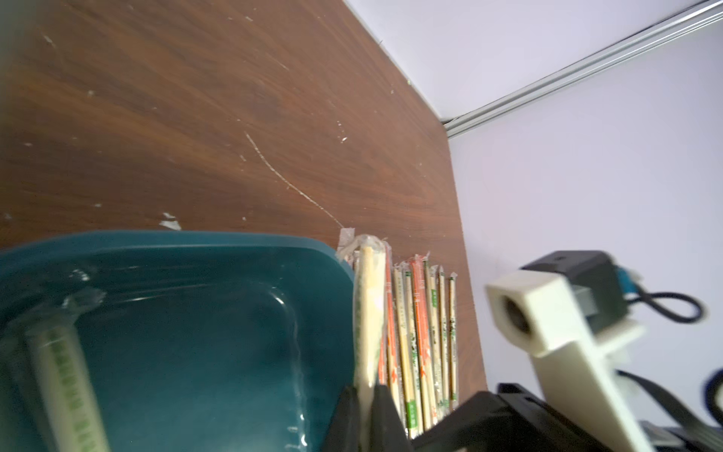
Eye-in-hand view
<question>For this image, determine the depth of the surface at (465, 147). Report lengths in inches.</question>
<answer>about 26 inches</answer>
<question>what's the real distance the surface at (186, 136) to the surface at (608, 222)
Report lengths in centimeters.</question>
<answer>about 70 centimeters</answer>
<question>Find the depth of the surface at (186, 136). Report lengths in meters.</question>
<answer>about 0.16 meters</answer>
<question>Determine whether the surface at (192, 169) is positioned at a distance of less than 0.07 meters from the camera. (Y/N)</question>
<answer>N</answer>
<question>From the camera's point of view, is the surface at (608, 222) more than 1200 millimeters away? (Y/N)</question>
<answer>N</answer>
